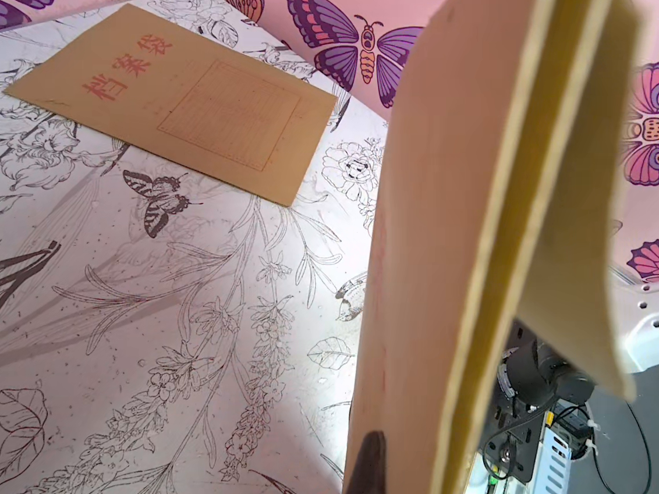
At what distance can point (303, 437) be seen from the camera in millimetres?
382

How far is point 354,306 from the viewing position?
1.517 feet

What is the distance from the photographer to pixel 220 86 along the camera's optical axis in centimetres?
59.4

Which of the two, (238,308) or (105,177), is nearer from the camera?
(238,308)

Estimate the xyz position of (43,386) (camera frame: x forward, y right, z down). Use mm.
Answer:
(362, -226, 105)

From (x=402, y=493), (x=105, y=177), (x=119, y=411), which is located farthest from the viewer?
(x=105, y=177)

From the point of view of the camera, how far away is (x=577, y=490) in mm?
404

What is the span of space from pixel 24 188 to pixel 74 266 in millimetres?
101

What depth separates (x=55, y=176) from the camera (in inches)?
18.17

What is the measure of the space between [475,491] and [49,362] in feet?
1.320

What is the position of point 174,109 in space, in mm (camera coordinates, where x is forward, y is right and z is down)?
(550, -197, -171)

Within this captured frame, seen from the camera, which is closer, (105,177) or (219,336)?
(219,336)

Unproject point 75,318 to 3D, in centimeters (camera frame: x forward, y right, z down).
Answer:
(39.4, -22.2, 5.9)

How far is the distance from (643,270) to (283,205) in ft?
1.946

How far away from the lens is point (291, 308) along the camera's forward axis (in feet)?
1.464

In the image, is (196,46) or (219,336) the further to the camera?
(196,46)

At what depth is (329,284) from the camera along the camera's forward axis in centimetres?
47.3

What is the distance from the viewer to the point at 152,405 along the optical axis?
1.219ft

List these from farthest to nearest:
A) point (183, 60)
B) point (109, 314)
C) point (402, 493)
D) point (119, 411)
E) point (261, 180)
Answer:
point (183, 60), point (261, 180), point (109, 314), point (119, 411), point (402, 493)

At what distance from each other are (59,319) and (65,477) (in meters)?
0.124

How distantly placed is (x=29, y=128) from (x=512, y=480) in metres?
0.630

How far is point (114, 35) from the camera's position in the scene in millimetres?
593

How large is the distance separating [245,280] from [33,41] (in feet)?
1.328
